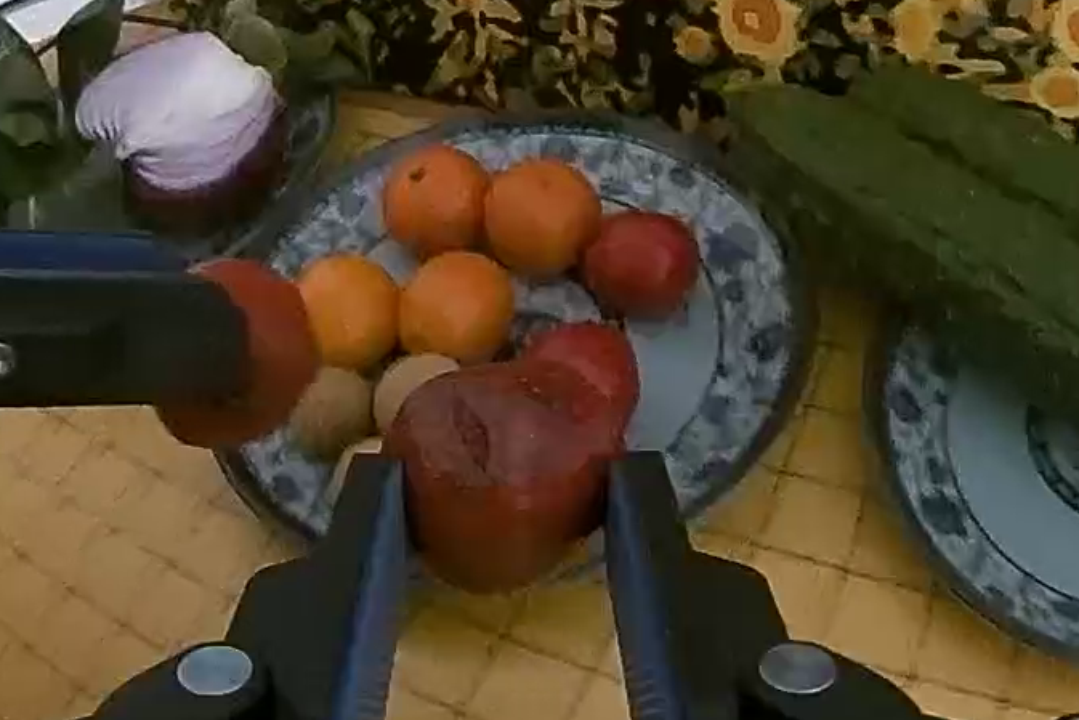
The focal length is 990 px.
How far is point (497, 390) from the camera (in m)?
0.12
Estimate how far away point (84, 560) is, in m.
0.26
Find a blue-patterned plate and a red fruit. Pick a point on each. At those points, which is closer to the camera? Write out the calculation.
Blue-patterned plate: at (1058, 544), depth ≈ 20.5 cm
Red fruit: at (274, 313), depth ≈ 15.6 cm
Compare the depths: 15.6 < 20.5
Closer: red fruit
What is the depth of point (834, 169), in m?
0.24
